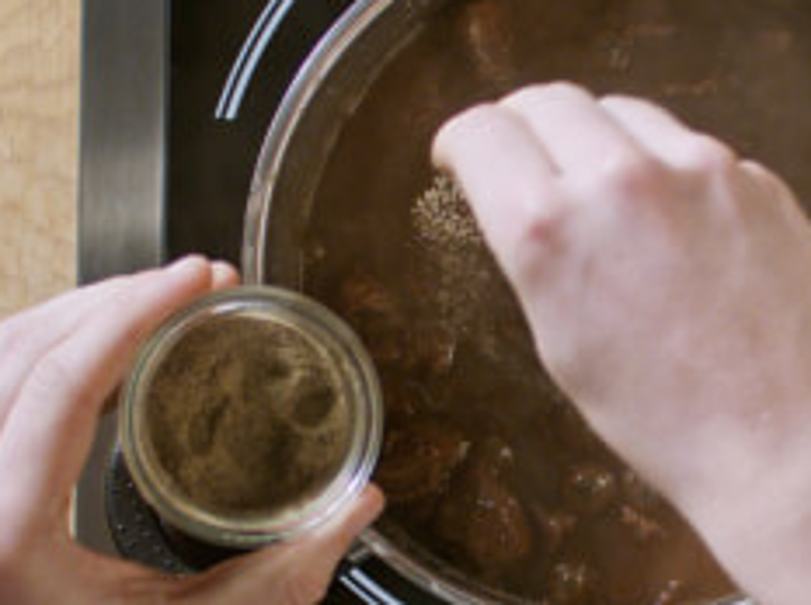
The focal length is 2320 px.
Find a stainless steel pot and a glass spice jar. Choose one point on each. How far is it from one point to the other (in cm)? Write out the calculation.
Stainless steel pot: at (725, 71), depth ≈ 65.3 cm
Glass spice jar: at (252, 418), depth ≈ 61.7 cm
Offset across the image ≈ 16.1 cm
Depth offset = 65.3 − 61.7 = 3.6 cm
Total distance = √(offset across the image² + depth offset²) = √(16.1² + 3.6²) = 16.5 cm
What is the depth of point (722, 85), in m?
0.653
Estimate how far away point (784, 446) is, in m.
0.521
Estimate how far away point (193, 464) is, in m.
0.609
